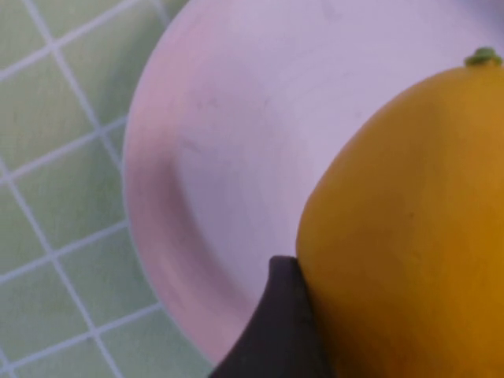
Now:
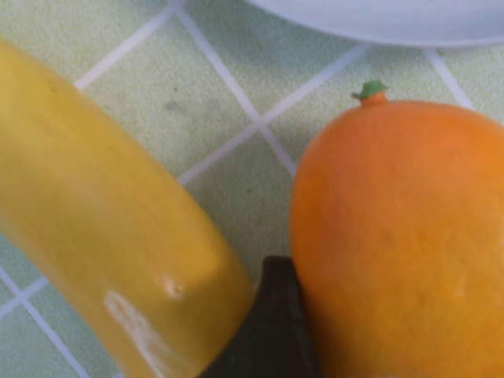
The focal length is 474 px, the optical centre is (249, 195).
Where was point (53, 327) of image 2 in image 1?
out of view
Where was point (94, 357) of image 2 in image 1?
out of view
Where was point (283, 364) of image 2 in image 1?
on the gripper
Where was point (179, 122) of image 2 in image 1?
out of view
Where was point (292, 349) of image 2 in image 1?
on the gripper
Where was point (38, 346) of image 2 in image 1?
out of view
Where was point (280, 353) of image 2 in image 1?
on the gripper
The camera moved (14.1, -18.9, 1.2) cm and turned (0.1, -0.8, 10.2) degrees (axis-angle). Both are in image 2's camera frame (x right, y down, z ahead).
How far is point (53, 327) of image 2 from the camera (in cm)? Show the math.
Same point in image 1: out of view, so can't triangulate
Depth ~ 15.7 cm
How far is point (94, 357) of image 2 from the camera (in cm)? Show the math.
Same point in image 1: out of view, so can't triangulate
Depth ~ 15.7 cm
